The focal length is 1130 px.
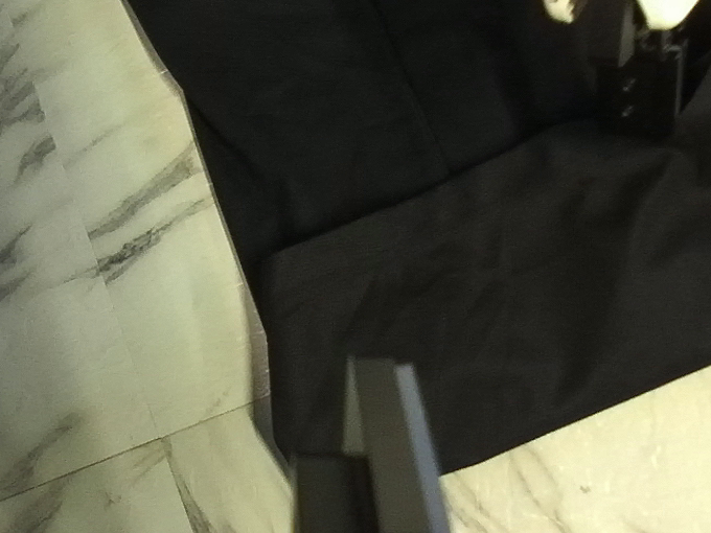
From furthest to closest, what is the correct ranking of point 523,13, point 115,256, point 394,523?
point 115,256, point 523,13, point 394,523

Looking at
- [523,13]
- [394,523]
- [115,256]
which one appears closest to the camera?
[394,523]

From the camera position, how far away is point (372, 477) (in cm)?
11.5

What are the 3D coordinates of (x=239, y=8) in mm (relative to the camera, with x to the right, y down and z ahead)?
(-60, -131, 598)

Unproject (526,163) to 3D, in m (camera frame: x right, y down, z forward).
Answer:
(0.078, -0.046, 0.546)

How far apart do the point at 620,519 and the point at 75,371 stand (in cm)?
29.5

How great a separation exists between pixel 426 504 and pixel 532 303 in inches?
16.97

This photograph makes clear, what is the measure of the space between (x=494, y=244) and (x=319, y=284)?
8.5cm

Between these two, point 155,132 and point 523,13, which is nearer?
point 523,13

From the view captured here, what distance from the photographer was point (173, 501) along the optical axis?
23.21 inches

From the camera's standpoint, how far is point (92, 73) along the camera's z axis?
0.62 meters

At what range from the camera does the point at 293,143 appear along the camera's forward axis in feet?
1.90

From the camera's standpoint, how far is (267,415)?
58.3 cm

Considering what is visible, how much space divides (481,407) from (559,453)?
0.145 ft

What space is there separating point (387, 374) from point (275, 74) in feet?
1.54

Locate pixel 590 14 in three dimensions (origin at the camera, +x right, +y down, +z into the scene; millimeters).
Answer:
(83, -90, 433)

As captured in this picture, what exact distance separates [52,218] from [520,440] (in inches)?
10.99

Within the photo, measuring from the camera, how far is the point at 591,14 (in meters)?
0.43

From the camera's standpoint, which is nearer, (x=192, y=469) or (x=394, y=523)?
(x=394, y=523)

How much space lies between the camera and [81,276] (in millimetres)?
613

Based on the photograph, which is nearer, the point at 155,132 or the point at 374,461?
the point at 374,461

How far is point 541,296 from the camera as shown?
1.758 feet

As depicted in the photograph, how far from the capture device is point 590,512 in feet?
1.79
